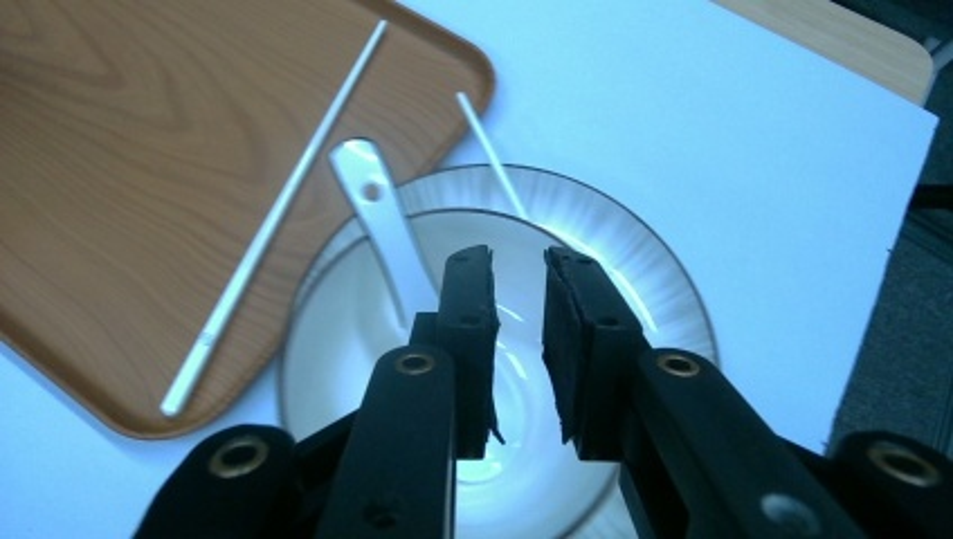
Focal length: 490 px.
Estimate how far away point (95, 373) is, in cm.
21.3
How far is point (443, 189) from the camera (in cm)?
23.6
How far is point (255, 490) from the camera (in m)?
0.053
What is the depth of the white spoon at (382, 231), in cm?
16.8
